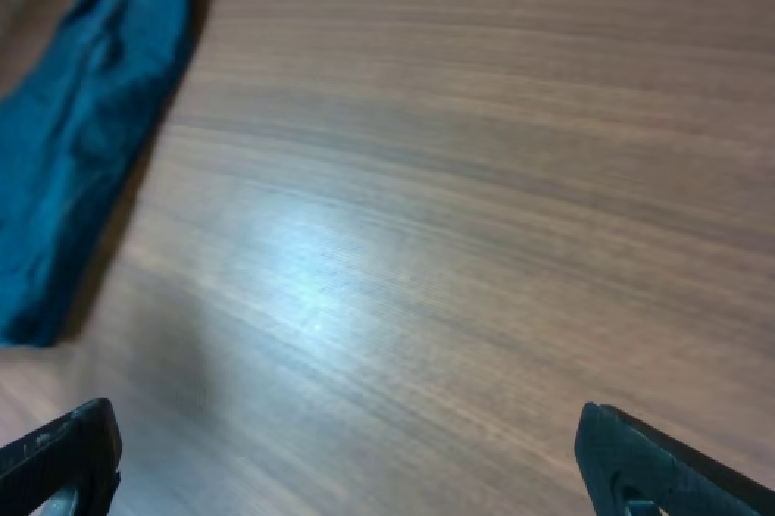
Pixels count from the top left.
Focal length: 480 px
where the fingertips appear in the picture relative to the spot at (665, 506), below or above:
above
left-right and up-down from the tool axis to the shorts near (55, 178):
left 0.272 metres and down 0.046 metres
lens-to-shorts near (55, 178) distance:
0.421 metres
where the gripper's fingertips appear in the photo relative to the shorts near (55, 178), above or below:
below
